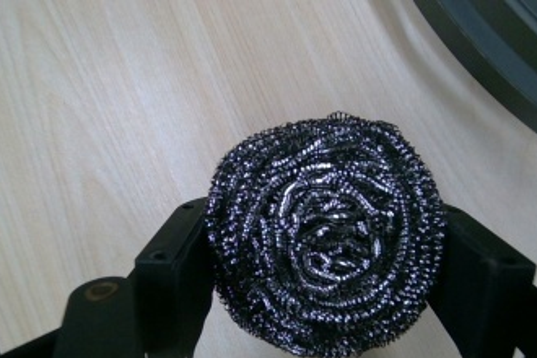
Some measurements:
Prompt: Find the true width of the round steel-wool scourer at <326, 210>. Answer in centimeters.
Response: 4.6 cm.

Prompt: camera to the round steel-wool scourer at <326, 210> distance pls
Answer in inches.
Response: 2.5 in.

